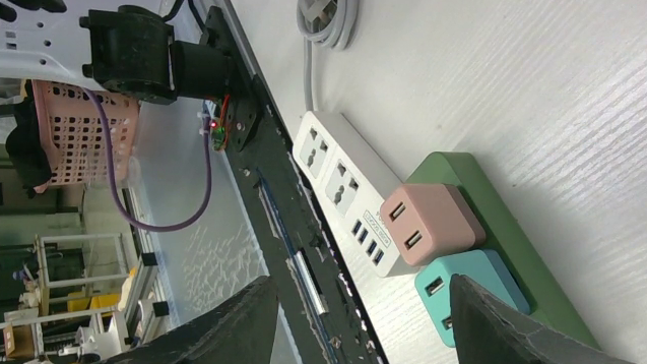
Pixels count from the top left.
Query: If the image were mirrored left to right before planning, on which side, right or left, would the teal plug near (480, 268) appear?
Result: left
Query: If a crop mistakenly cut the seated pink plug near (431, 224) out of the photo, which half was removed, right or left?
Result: right
